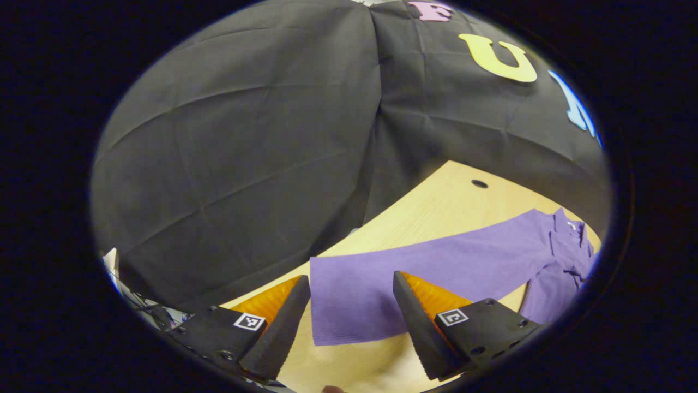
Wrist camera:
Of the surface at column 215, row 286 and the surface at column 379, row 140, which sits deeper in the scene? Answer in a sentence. The surface at column 379, row 140 is the farther one.
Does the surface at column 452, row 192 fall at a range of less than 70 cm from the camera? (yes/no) Yes
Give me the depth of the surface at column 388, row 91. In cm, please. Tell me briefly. 77.2 cm.
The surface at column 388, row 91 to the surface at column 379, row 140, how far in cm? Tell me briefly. About 33.8 cm apart.
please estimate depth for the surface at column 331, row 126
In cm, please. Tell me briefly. Estimated at 72.0 cm.
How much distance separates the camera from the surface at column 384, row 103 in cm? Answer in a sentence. It's about 83.5 cm away.
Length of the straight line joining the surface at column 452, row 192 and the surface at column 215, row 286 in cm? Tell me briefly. Just about 105.1 cm.
